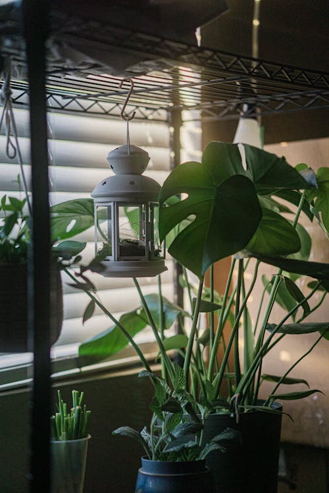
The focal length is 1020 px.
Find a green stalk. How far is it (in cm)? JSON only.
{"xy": [233, 331], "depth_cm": 178.3}
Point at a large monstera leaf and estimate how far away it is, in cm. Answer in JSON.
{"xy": [225, 204], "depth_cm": 157.7}
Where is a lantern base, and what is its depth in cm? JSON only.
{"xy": [132, 268], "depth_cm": 162.6}
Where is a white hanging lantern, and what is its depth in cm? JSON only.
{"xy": [128, 217], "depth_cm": 173.0}
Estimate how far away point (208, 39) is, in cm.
205.3
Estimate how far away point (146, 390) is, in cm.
217.3
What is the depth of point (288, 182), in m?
1.592
